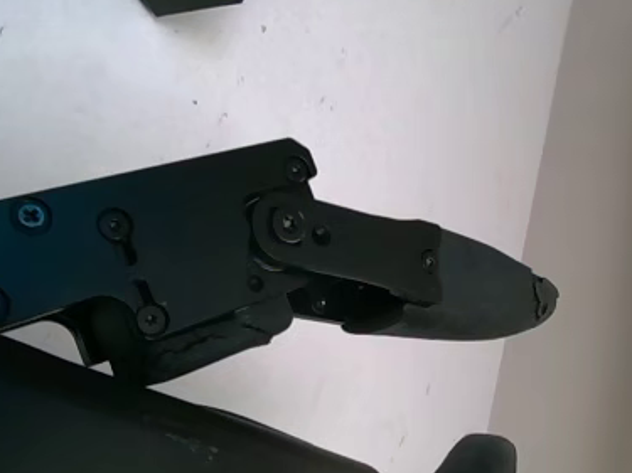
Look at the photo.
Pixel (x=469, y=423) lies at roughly 57.7 centimeters from the camera.
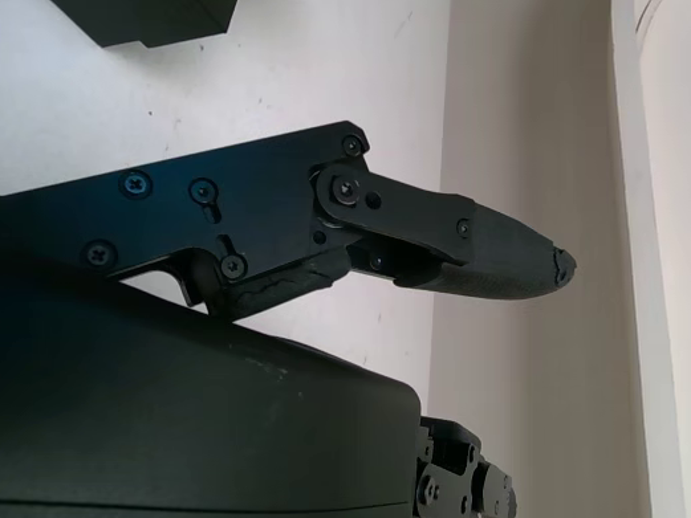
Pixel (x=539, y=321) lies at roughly 66.2 centimeters from the camera.
